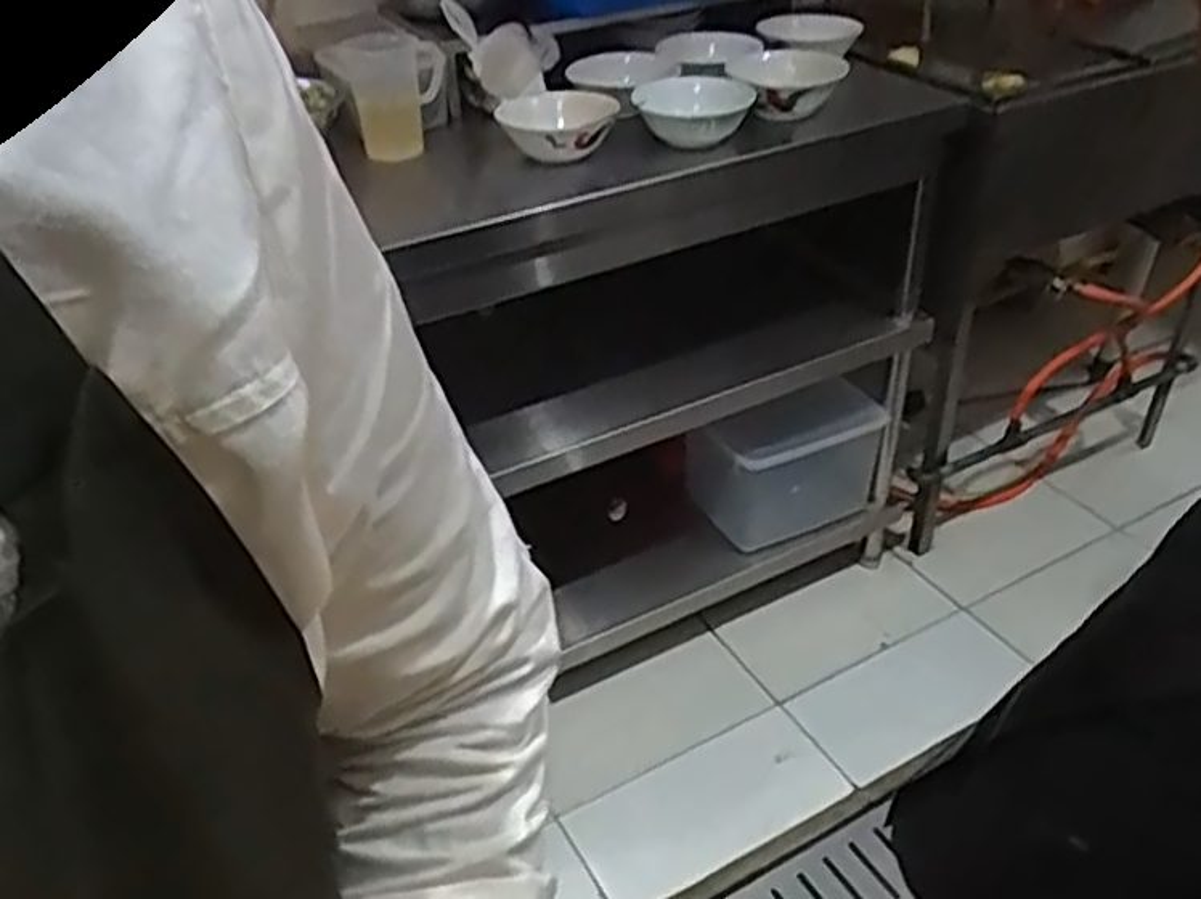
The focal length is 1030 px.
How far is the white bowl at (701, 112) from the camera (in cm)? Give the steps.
Opposite edges: (631, 99), (756, 99)
Physical size ≈ 17.2 cm
Apparent size = 756 − 631 = 125 px
Depth = focal length × physical size / apparent size = 1030 × 17.2 / 125 = 141.7 cm
